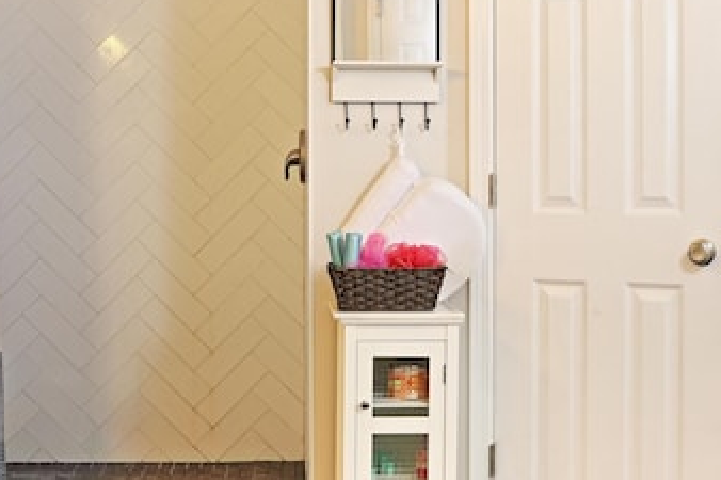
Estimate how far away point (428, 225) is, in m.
2.709
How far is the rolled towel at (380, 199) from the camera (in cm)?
276.6
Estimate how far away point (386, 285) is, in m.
2.568
